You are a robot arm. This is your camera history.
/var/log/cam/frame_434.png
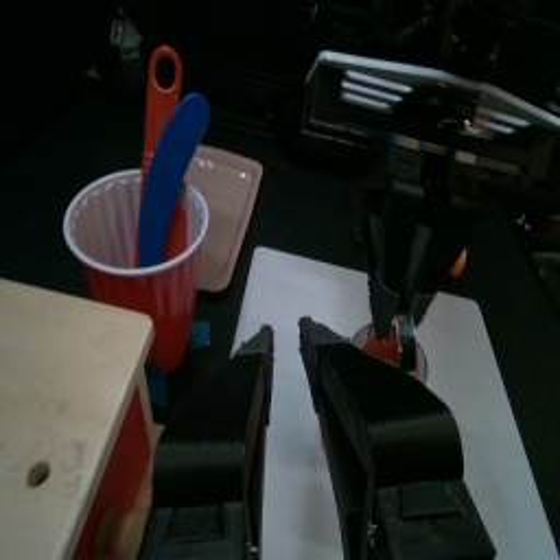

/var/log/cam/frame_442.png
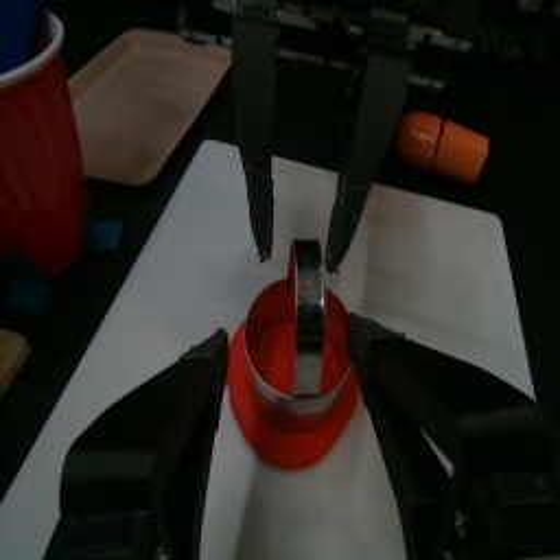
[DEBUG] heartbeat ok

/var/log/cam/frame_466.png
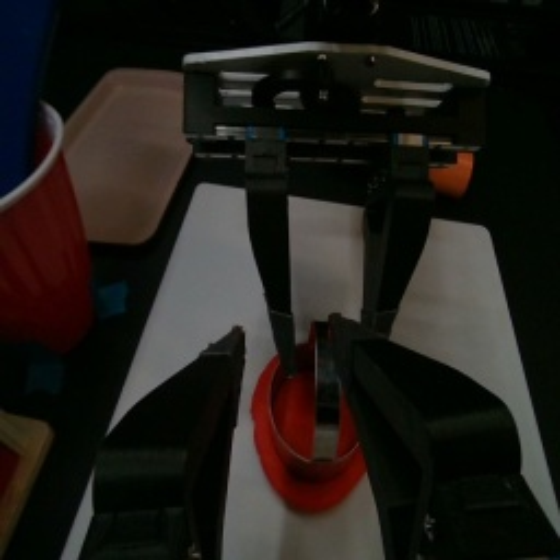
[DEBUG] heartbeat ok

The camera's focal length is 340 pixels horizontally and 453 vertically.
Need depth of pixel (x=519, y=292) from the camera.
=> 0.254 metres.
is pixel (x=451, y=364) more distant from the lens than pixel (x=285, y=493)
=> Yes.
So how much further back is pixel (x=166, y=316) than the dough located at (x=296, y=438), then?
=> 0.053 metres.
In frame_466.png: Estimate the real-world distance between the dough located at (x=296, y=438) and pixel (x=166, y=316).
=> 0.115 metres.
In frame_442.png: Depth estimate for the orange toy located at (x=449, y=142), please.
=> 0.274 metres.
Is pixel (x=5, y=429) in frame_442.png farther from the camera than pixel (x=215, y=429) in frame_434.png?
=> Yes.
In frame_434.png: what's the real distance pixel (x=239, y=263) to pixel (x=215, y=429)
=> 0.303 metres.
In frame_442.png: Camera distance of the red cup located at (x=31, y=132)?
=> 0.172 metres.
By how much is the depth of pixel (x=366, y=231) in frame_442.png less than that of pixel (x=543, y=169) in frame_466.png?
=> 0.062 metres.
